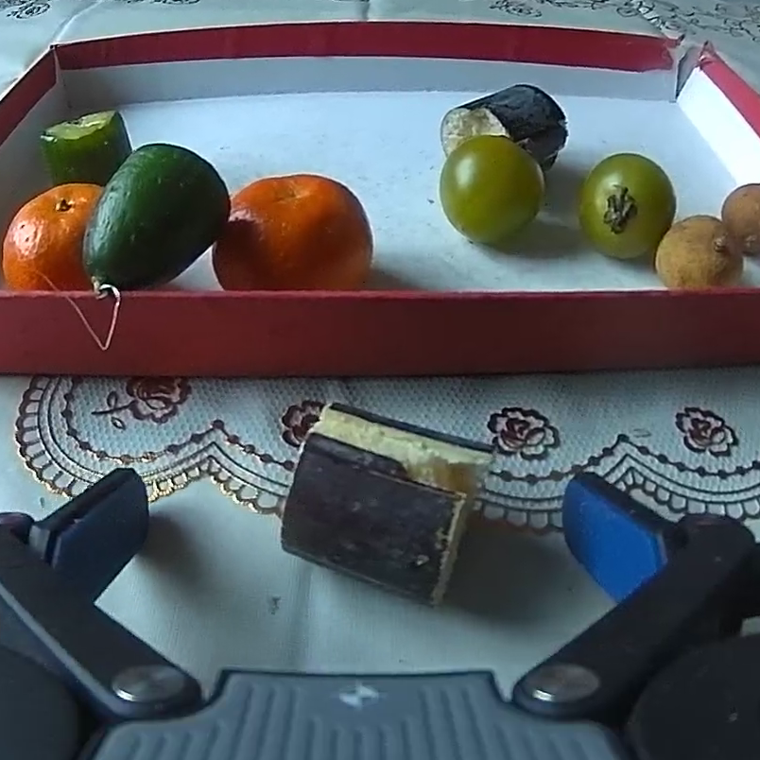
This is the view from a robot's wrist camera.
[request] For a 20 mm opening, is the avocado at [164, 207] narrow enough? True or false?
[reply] False
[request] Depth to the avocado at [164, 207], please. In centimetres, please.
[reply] Estimated at 16.8 cm.
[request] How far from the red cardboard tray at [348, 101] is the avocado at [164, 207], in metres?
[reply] I get 0.164 m.
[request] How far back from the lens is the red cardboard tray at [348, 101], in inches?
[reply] The red cardboard tray at [348, 101] sits about 12.2 in away.
